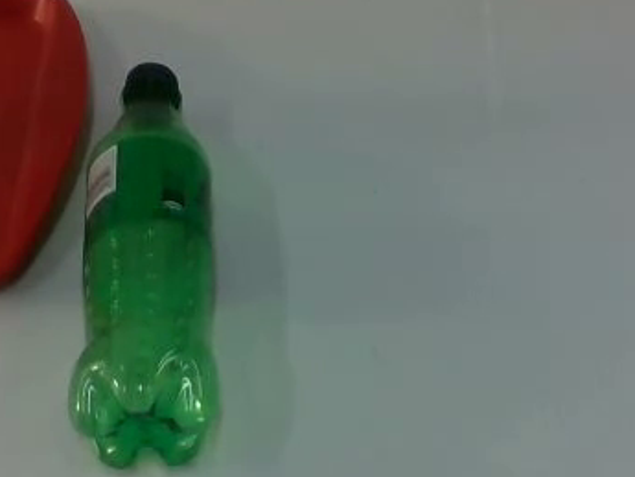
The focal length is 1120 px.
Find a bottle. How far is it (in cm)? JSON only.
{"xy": [144, 391], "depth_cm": 44.8}
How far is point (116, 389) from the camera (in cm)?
44.9
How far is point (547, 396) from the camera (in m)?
0.498
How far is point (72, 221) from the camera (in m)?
0.583
